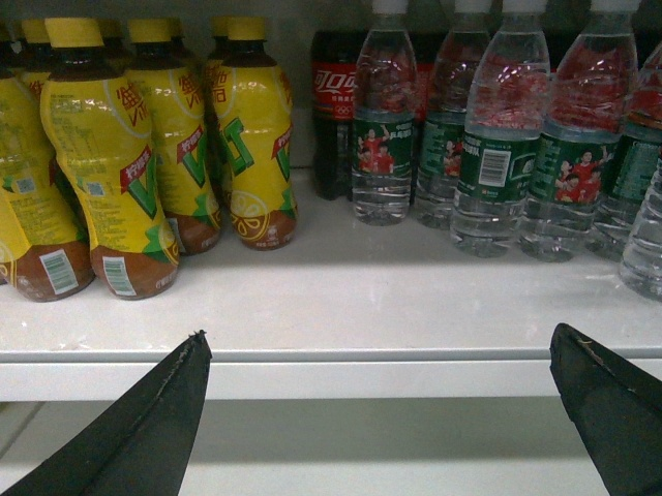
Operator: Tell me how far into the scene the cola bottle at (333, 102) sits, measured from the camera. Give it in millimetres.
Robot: roughly 452 mm
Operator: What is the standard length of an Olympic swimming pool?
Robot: An Olympic swimming pool is 50 metres long.
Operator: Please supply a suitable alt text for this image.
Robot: Bottled drinks stand in groups on a white shelf in front of a robotic gripper.
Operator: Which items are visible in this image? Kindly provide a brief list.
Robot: Yellow-wrapped drink bottles, dark red-labelled bottles, clear green-labelled bottles, a shelf, gripper fingers
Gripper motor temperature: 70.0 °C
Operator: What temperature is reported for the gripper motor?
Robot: 70.0 °C
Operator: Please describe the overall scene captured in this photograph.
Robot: The photograph shows a white shelf holding several groups of bottled drinks. Bottles with yellow wrappers and yellow caps stand on the left, dark bottles with red labels stand towards the back, and clear bottles with green labels stand on the right. Two dark gripper fingers reach in from the lower part of the view, and the front of the shelf is empty.
